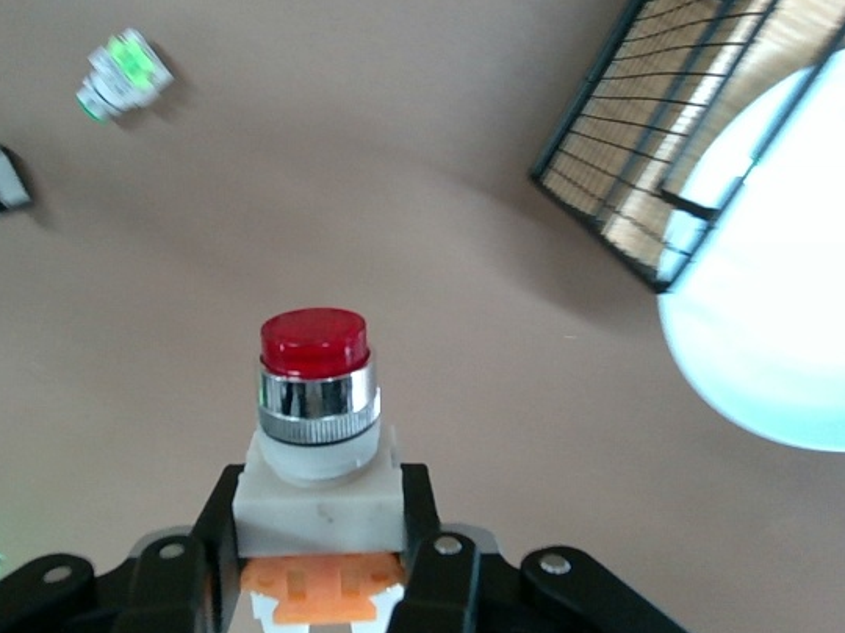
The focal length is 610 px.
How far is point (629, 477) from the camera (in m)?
0.500
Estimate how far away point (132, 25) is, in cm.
42.7
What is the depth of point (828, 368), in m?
0.285
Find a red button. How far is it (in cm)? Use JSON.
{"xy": [309, 344], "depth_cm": 12.4}
